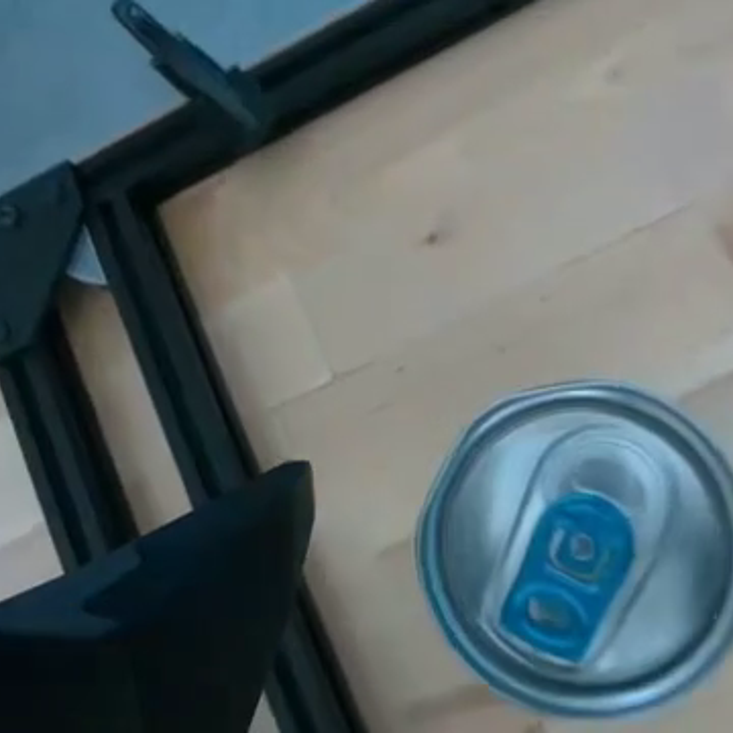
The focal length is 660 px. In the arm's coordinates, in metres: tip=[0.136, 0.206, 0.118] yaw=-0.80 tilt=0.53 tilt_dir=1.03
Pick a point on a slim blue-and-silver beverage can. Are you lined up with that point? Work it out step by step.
Slim blue-and-silver beverage can: at (589, 548)
Spot straight below the gripper: (523, 488)
Error right in the picture ≈ 0.011 m
Error up in the picture ≈ -0.009 m
Picture right, in the arm's axes = (cos(yaw), sin(yaw)) = (cos(-0.80), sin(-0.80)) = (0.697, -0.717)
Picture up, in the arm's axes = (-sin(yaw), cos(yaw)) = (0.717, 0.697)
Move = error right × picture right + error up × picture up = 0.011 × (0.697, -0.717) + (-0.009) × (0.717, 0.697) = (0.001, -0.014) m
Goal = tip + move = (0.136, 0.206) + (0.001, -0.014) = (0.137, 0.192) m
Length of the move = √(0.001² + (-0.014)²) = 0.014 m
Lined up (within 0.02 m)? 0.014 < 0.02, so yes
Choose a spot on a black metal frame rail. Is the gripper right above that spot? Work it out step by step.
Black metal frame rail: at (194, 436)
Spot straight below the gripper: (523, 488)
Error right in the picture ≈ -0.126 m
Error up in the picture ≈ 0.017 m
Picture right, in the arm's axes = (cos(yaw), sin(yaw)) = (cos(-0.80), sin(-0.80)) = (0.697, -0.717)
Picture up, in the arm's axes = (-sin(yaw), cos(yaw)) = (0.717, 0.697)
Move = error right × picture right + error up × picture up = -0.126 × (0.697, -0.717) + 0.017 × (0.717, 0.697) = (-0.076, 0.102) m
Goal = tip + move = (0.136, 0.206) + (-0.076, 0.102) = (0.060, 0.308) m
Length of the move = √((-0.076)² + 0.102²) = 0.127 m
Lined up (within 0.02 m)? 0.127 ≥ 0.02, so no
